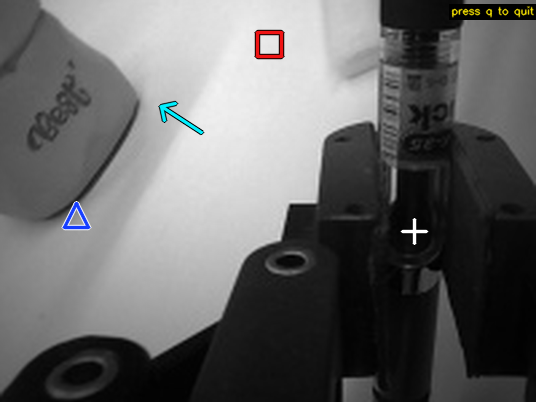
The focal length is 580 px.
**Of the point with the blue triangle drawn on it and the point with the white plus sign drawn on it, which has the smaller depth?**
The point with the white plus sign drawn on it.

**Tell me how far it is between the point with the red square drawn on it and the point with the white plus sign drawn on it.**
18.6 centimetres.

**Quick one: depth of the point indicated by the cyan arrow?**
28.1 centimetres.

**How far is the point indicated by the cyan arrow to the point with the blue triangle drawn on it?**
6.2 centimetres.

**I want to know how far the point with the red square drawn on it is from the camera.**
26.0 centimetres.

